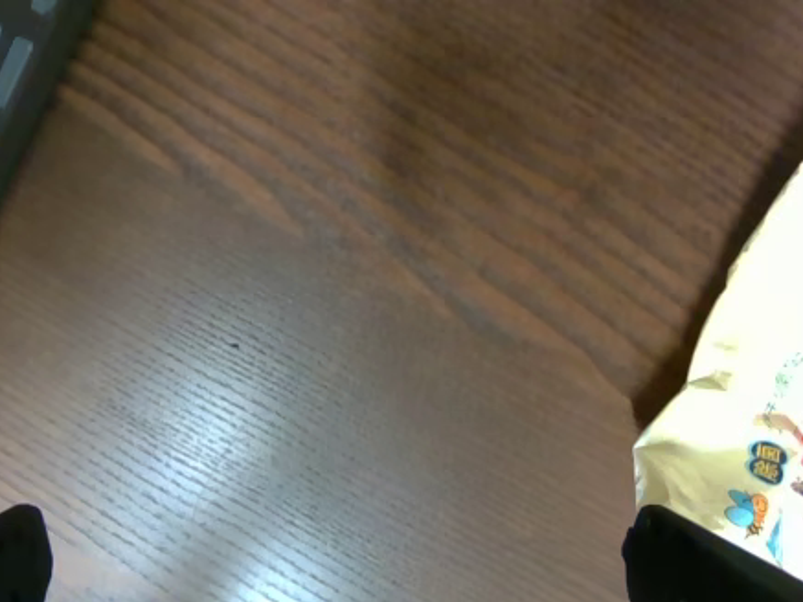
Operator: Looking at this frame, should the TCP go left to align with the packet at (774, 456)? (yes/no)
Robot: no
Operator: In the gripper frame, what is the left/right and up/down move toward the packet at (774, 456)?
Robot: Go 16.5 centimeters right and 6.6 centimeters down.
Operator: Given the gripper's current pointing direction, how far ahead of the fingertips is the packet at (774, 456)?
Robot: I'd say 10.6 centimeters.
